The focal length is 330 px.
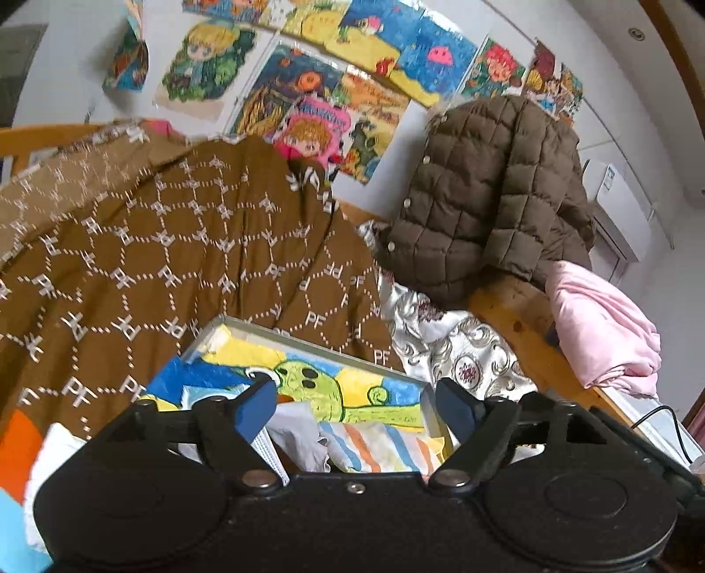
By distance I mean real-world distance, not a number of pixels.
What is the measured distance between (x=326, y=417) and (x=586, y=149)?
1.728 meters

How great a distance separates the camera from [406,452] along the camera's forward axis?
0.323 metres

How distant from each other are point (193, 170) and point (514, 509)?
2.303ft

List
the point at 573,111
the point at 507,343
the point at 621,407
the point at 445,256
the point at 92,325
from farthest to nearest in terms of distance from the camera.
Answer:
the point at 573,111 > the point at 445,256 > the point at 507,343 > the point at 621,407 > the point at 92,325

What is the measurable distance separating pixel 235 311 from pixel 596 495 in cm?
53.5

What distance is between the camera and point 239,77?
0.844m

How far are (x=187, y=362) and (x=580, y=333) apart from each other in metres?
0.603

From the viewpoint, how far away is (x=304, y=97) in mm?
933

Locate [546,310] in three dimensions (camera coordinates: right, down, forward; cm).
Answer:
(39.6, 1.0, 60.9)

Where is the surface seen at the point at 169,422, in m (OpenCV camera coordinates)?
(-0.054, 0.034, 0.081)

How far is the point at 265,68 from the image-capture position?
852mm

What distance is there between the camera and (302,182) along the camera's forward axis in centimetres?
71.3

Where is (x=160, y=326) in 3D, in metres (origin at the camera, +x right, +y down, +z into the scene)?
(-0.243, 0.026, 0.357)

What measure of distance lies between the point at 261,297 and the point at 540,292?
23.00 inches

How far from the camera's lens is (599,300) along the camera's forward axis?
51.7 cm

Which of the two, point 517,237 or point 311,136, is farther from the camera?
point 311,136

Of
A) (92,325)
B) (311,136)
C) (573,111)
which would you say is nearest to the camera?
(92,325)

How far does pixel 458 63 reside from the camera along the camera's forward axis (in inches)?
38.37

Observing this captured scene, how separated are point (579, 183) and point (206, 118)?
3.919ft

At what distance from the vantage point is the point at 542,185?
642 millimetres

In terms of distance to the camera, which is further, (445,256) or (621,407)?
(445,256)

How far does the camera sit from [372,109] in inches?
39.66

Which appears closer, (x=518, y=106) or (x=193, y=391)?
(x=193, y=391)
